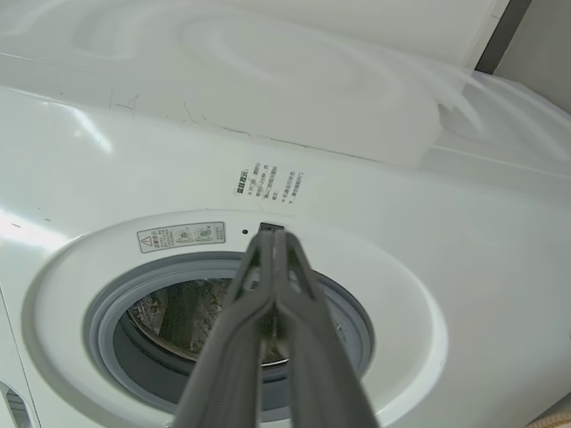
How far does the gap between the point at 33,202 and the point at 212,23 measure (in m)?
0.364

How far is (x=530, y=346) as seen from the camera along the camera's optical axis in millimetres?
442

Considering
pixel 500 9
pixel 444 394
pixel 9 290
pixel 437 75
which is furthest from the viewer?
pixel 500 9

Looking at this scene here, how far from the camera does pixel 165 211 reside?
30.8cm

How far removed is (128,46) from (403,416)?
565 mm

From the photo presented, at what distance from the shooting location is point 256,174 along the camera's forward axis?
292 millimetres

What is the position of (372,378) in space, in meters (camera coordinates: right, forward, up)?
(0.113, 0.505, -0.215)

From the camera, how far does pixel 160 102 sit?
0.281 meters

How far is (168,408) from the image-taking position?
534mm

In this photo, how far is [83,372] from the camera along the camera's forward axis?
18.79 inches

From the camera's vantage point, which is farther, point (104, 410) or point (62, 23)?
point (104, 410)

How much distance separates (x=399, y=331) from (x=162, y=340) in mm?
370

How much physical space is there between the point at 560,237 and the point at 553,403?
33.4 cm

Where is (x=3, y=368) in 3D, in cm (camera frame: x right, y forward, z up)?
(-34.3, 44.5, -18.8)

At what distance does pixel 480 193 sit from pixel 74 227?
1.095 ft

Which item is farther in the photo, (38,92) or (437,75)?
(437,75)

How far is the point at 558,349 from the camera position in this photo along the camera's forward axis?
0.452m

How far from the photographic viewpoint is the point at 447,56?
84.6 cm

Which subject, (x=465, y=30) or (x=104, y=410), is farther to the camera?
(x=465, y=30)

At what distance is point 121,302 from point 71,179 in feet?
0.521

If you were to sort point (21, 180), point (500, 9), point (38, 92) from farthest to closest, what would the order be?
point (500, 9), point (21, 180), point (38, 92)

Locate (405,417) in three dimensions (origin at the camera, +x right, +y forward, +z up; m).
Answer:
(0.165, 0.530, -0.281)

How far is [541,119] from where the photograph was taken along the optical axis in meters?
0.566
